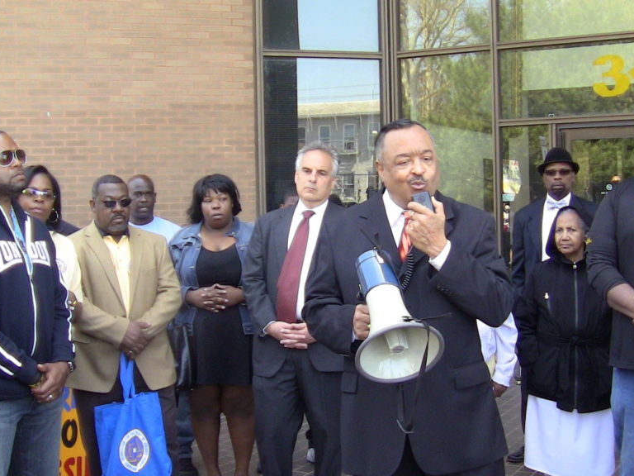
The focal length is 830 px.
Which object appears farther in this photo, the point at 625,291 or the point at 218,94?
the point at 218,94

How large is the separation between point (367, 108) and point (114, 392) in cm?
557

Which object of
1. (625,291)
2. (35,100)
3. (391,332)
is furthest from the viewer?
(35,100)

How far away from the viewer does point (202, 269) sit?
5634mm

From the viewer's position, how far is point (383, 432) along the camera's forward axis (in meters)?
3.09

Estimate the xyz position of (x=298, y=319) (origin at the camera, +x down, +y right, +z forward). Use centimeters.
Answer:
(49, -11, 502)

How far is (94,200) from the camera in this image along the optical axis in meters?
5.44

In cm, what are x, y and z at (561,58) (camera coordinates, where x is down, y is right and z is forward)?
(-204, 278, 934)

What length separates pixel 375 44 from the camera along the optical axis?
9.87 metres

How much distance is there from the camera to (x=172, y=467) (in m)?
5.37

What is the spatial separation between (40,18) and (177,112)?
1.76 m

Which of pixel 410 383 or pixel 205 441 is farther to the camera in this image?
pixel 205 441

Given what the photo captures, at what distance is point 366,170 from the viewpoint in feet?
32.0

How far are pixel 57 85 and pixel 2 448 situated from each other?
5.96m

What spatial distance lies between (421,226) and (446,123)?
280 inches

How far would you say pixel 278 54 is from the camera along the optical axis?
9.61 metres

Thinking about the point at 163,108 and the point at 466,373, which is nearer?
the point at 466,373

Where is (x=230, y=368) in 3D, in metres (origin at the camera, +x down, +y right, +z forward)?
(0.87, -0.58, 5.61)

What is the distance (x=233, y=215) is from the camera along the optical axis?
232 inches

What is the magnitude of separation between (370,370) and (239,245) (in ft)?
9.88

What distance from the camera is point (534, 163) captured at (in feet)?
30.8

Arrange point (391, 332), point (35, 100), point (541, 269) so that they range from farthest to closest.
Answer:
1. point (35, 100)
2. point (541, 269)
3. point (391, 332)

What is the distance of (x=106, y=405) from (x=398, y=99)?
5.90 metres
